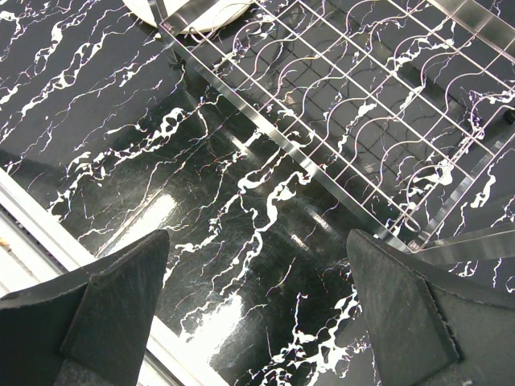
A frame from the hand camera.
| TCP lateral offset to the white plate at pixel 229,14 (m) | 0.040 to the left |
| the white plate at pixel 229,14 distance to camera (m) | 0.434 |
